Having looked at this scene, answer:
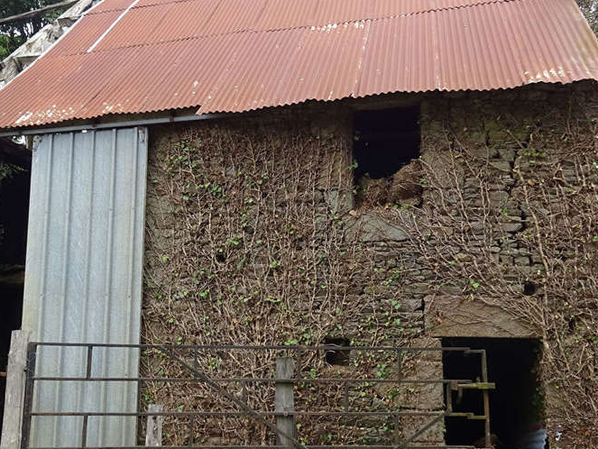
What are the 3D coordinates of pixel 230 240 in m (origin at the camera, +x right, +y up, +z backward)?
(-0.77, -0.18, -6.96)

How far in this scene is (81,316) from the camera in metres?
6.98

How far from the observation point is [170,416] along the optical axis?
6.78 m

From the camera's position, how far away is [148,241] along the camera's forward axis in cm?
716

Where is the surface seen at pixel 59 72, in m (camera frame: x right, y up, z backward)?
(-3.34, 2.11, -8.63)

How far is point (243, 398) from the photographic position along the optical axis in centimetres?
618

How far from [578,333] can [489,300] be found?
921mm

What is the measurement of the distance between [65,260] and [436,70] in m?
4.74

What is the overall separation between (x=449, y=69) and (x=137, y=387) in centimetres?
490

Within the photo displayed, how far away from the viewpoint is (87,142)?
745cm

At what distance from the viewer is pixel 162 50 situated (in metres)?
8.77

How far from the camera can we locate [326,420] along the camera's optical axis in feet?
21.0

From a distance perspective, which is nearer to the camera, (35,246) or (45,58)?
(35,246)

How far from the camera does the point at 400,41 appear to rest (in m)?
7.69

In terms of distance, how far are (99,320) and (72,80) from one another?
11.2 ft

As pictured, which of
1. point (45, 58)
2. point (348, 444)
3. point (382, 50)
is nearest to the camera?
point (348, 444)

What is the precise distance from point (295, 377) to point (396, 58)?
3.85 metres

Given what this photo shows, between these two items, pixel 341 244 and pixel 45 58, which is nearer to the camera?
pixel 341 244

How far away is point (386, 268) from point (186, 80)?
3480 mm

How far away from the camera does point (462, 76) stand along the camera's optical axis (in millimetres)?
6591

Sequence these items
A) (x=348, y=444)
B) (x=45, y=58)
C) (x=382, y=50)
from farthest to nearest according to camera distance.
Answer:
(x=45, y=58) > (x=382, y=50) > (x=348, y=444)

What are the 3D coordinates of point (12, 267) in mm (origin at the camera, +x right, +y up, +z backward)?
(-4148, -622, -8918)

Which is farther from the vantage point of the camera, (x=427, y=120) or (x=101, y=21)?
(x=101, y=21)
